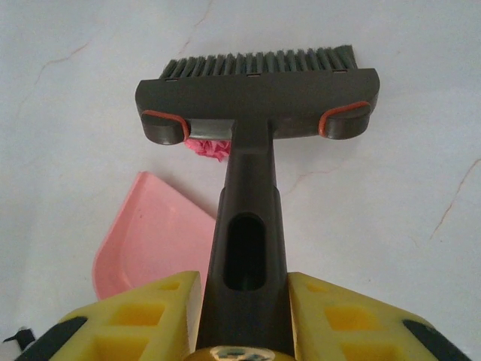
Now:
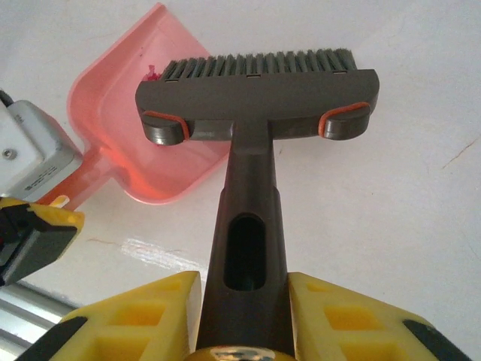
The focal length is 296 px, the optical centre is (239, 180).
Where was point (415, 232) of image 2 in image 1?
[429, 310]
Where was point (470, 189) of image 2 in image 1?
[469, 253]
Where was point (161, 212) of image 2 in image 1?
hidden
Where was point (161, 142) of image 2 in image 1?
moved
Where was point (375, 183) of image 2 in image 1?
[369, 270]
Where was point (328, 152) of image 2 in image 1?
[313, 250]
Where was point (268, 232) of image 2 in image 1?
on the gripper
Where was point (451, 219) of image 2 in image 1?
[461, 289]
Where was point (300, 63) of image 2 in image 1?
moved
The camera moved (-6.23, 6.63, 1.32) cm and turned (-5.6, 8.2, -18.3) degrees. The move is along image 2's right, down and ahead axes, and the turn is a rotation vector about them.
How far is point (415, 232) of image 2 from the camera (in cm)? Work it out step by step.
Match in image 1: (429, 310)
Lens distortion: small
Without the rotation = (429, 310) rotated by (5.6, -8.2, 18.3) degrees = (329, 311)
Disparity in x = 329 − 415 = -86 px
Pixels from centre = 329 − 239 = 90 px
Depth = (focal length × move right − pixels from centre × move ahead) ÷ disparity = (296 × (-6.23) − 90 × 1.32) ÷ (-86) = (-1844.08 − 118.8) ÷ (-86) = -1962.88 ÷ (-86) = 22.8 cm
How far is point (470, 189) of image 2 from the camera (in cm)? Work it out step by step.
Match in image 1: (469, 253)
Lens distortion: small
Without the rotation = (469, 253) rotated by (5.6, -8.2, 18.3) degrees = (378, 273)
Disparity in x = 378 − 470 = -92 px
Pixels from centre = 378 − 239 = 139 px
Depth = (focal length × move right − pixels from centre × move ahead) ÷ disparity = (296 × (-6.23) − 139 × 1.32) ÷ (-92) = (-1844.08 − 183.48) ÷ (-92) = -2027.56 ÷ (-92) = 22.0 cm
